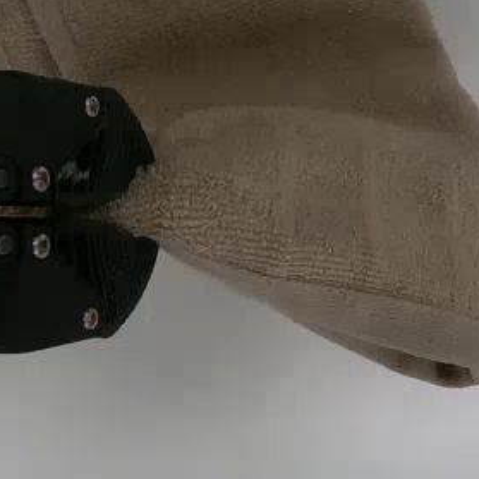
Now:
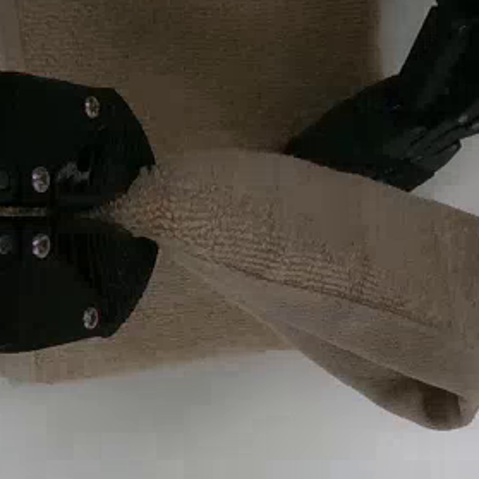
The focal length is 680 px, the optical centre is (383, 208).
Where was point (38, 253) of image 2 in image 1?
on the gripper
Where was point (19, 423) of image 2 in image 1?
out of view
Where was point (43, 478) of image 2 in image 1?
out of view
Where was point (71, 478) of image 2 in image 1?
out of view
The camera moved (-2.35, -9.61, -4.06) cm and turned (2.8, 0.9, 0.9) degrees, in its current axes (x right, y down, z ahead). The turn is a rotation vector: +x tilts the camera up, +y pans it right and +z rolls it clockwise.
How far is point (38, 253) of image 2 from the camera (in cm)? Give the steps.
Match in image 1: it moves with the camera, so can't triangulate
Depth by eye ≈ 13.5 cm
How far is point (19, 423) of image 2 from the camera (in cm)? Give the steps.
Match in image 1: out of view, so can't triangulate
Depth by eye ≈ 30.2 cm
